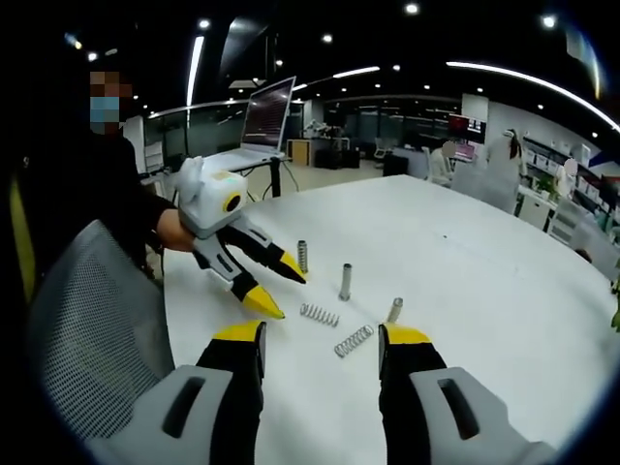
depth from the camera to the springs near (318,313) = 26.0cm.
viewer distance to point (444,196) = 77.9cm.
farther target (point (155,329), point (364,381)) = Point (155,329).
